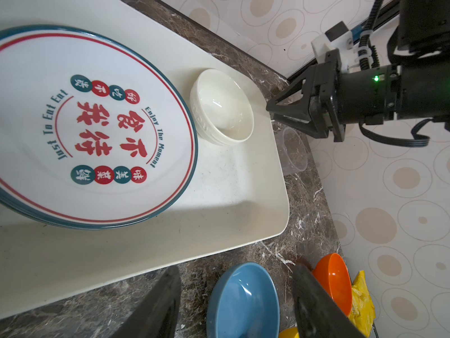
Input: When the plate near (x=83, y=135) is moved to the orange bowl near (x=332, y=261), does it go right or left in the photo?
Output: Right
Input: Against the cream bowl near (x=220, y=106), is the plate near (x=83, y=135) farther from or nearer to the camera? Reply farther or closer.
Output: Closer
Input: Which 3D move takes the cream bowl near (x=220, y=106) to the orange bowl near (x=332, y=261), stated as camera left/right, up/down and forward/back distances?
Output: 25.2 cm right, then 30.5 cm down, then 9.1 cm forward
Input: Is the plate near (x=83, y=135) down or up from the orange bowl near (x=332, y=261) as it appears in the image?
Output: Up
